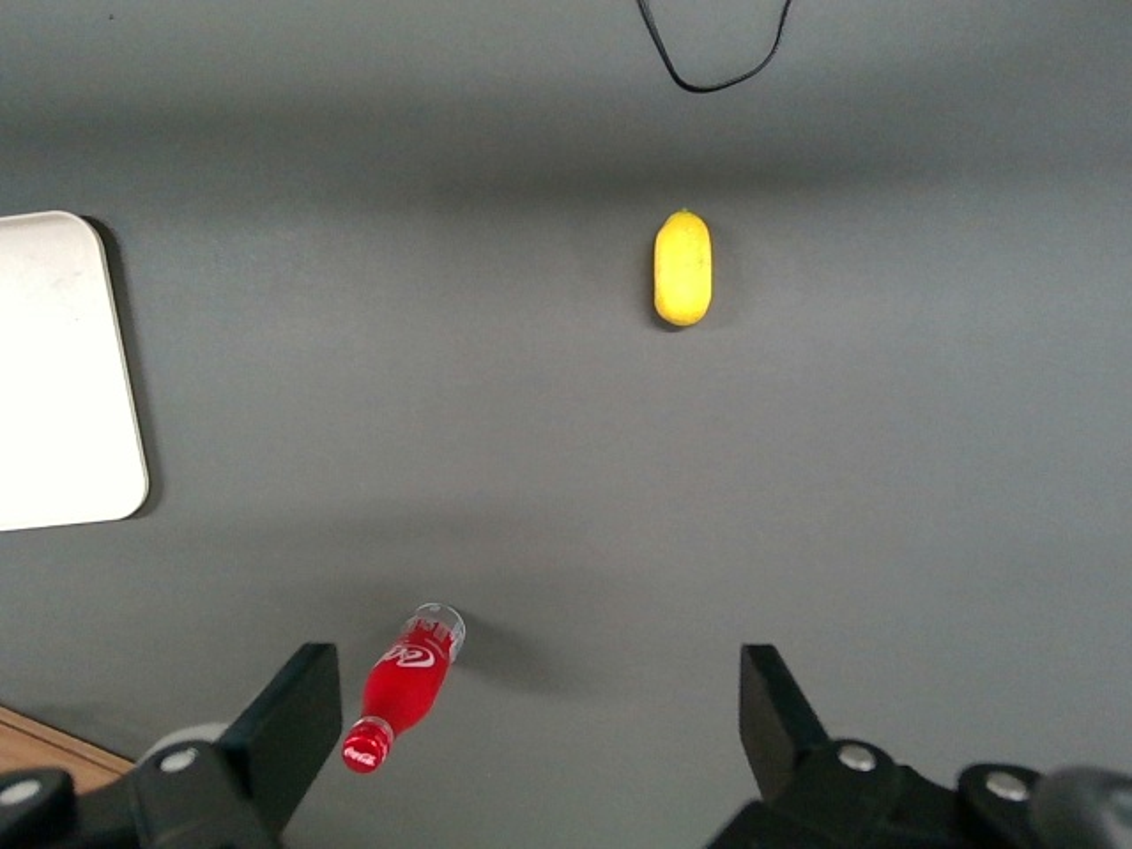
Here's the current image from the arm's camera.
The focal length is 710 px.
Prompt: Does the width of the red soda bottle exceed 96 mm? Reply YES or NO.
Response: NO.

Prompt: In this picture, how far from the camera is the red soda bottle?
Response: Close to 485 mm.

